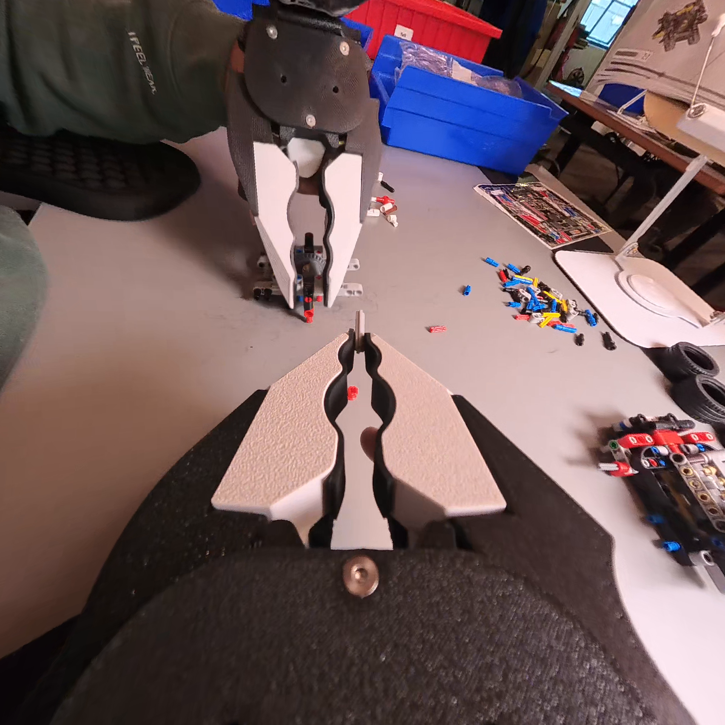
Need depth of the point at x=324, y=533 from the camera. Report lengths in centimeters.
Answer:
16.2
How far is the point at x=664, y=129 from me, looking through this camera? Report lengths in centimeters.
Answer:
32.6
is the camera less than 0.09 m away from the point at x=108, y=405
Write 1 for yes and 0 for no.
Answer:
0
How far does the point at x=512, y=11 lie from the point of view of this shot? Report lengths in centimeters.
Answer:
249.5
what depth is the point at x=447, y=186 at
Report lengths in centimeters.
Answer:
46.8
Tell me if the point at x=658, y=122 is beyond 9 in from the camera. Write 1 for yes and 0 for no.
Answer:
1
